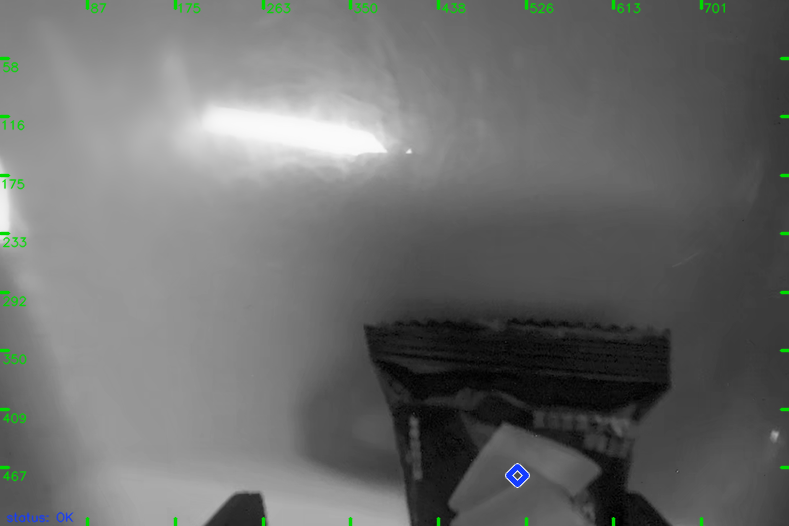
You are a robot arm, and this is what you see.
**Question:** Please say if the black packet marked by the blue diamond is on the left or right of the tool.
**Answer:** Aligning the TCP with the black packet marked by the blue diamond requires a shift to the right.

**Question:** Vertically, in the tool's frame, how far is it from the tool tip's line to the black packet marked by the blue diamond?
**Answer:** Viewed through the wrist-mounted camera, the black packet marked by the blue diamond is displaced vertically from the gripper's boresight by 1.8 cm up.

